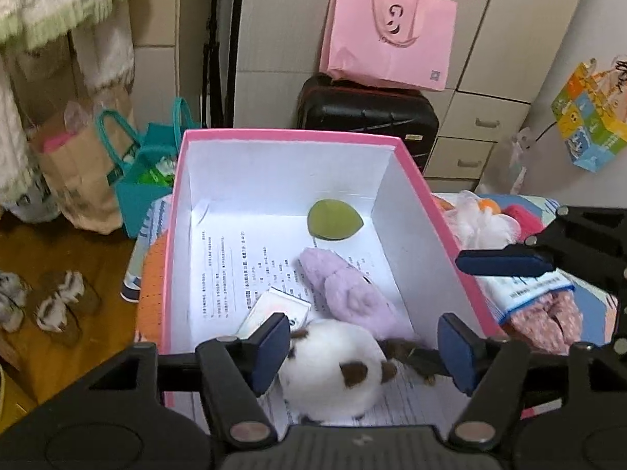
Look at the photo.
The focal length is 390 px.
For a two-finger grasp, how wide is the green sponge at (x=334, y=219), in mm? About 59 millimetres.
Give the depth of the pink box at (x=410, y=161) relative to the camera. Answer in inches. About 13.6 inches.
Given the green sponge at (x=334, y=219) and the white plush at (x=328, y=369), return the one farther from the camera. The green sponge.
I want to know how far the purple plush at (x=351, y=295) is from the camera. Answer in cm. About 28.2 centimetres.
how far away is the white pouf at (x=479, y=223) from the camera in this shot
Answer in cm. About 41.2 centimetres.
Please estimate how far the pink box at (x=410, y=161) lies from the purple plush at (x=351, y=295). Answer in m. About 0.139 metres.
